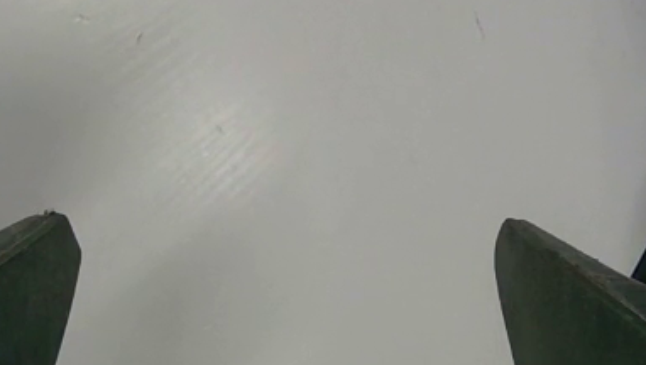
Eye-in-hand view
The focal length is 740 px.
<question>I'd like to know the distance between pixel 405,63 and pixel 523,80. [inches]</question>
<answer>Estimated: 4.0 inches.</answer>
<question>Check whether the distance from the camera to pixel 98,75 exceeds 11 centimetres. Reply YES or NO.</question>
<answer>YES</answer>
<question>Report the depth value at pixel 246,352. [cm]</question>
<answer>29.0 centimetres or so.</answer>
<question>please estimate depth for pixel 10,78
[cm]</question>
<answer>Somewhere near 23.3 centimetres.</answer>
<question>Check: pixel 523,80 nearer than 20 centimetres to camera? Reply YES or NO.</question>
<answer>NO</answer>
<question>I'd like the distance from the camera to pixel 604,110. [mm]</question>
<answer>Close to 489 millimetres.</answer>
